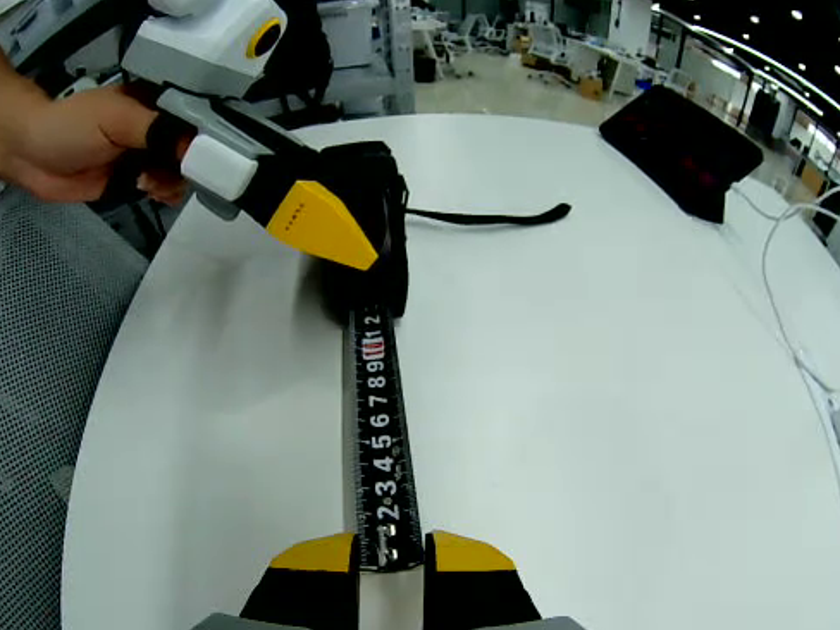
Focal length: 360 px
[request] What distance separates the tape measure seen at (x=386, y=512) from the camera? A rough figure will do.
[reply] I'd say 12 cm.
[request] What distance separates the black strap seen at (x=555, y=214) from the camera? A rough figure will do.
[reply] I'd say 26 cm.
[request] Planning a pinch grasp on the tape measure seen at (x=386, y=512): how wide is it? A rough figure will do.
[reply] I'd say 2 cm.
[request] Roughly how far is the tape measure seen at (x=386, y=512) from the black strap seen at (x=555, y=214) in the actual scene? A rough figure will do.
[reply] Around 26 cm, point to point.
